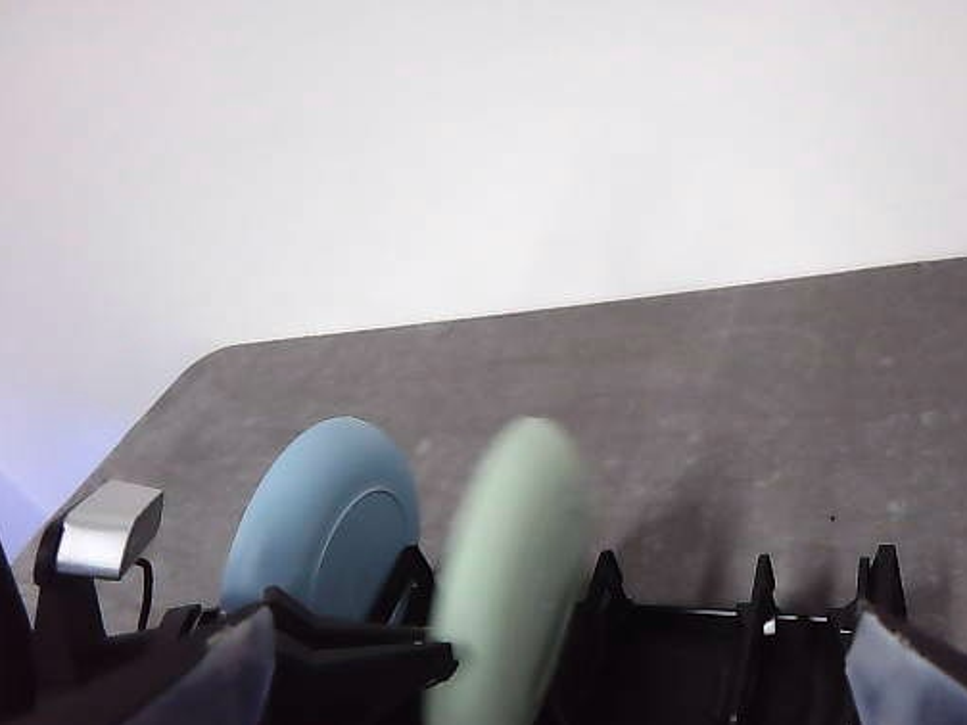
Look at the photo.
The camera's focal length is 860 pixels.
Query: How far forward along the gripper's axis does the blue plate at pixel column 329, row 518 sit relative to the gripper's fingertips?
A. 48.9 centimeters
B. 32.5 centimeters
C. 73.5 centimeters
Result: B
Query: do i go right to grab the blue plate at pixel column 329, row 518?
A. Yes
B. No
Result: B
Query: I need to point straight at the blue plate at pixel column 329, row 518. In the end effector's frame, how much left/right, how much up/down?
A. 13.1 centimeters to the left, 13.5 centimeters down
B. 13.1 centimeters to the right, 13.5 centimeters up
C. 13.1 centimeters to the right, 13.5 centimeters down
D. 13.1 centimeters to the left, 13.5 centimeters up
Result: A
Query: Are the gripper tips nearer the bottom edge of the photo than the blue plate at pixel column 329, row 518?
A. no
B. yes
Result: B
